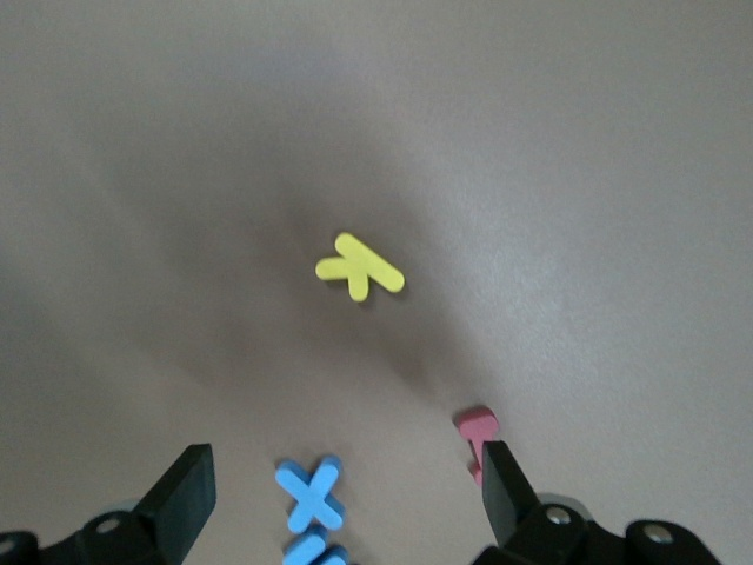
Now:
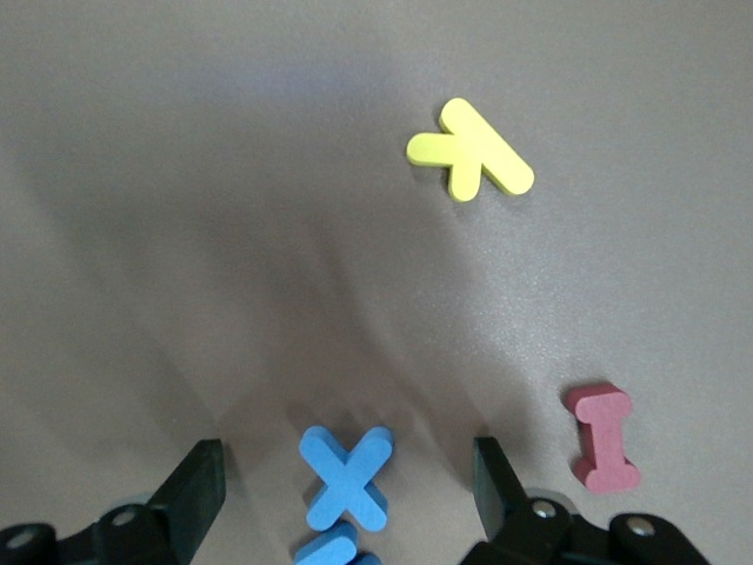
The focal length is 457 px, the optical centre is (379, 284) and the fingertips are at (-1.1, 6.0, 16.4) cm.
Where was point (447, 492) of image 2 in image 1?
[386, 496]
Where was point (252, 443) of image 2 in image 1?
[239, 477]
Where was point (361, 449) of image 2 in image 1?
[319, 473]
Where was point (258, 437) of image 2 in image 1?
[246, 473]
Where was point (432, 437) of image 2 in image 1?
[368, 458]
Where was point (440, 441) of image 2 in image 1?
[375, 461]
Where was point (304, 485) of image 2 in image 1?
[285, 503]
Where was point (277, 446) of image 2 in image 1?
[259, 478]
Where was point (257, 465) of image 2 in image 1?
[247, 492]
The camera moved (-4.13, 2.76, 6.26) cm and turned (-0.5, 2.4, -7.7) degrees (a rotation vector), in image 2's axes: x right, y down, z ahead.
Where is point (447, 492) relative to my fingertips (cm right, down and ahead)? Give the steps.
In image 1: (386, 496)
Lens distortion: small
Corrected for the turn = (386, 496) rotated by (0.5, -2.4, 7.7) degrees = (339, 489)
Shift in x = 339 - 447 = -108 px
Pixels from centre = 339 - 379 = -40 px
Depth = (focal length * move right - pixels from centre * move ahead) / shift = (457 * (-4.13) - (-40) * 6.26) / (-108) = (-1887.41 - (-250.4)) / (-108) = -1637.01 / (-108) = 15.2 cm
Right of the camera = (x - centre x) * depth / focal length = (447 - 379) * 15.2 / 457 = 2.3 cm
Down from the camera = (y - centre y) * depth / focal length = (492 - 284) * 15.2 / 457 = 6.9 cm
Offset = (right, down, depth) - fingertips = (2.3, 6.9, 15.2) - (-1.1, 6.0, 16.4) = (3.4, 0.9, -1.2) cm
Between the fingers? maybe
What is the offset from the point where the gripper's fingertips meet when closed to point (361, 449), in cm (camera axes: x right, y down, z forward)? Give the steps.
In image 1: (319, 473)
Lens distortion: small
Corrected for the turn = (319, 473) rotated by (0.5, -2.4, 7.7) degrees = (275, 459)
Shift in x = 275 - 361 = -86 px
Pixels from centre = 275 - 379 = -104 px
Depth = (focal length * move right - pixels from centre * move ahead) / shift = (457 * (-4.13) - (-104) * 6.26) / (-86) = (-1887.41 - (-651.04)) / (-86) = -1236.37 / (-86) = 14.4 cm
Right of the camera = (x - centre x) * depth / focal length = (361 - 379) * 14.4 / 457 = -0.6 cm
Down from the camera = (y - centre y) * depth / focal length = (449 - 284) * 14.4 / 457 = 5.2 cm
Offset = (right, down, depth) - fingertips = (-0.6, 5.2, 14.4) - (-1.1, 6.0, 16.4) = (0.5, -0.8, -2.0) cm
Between the fingers? yes
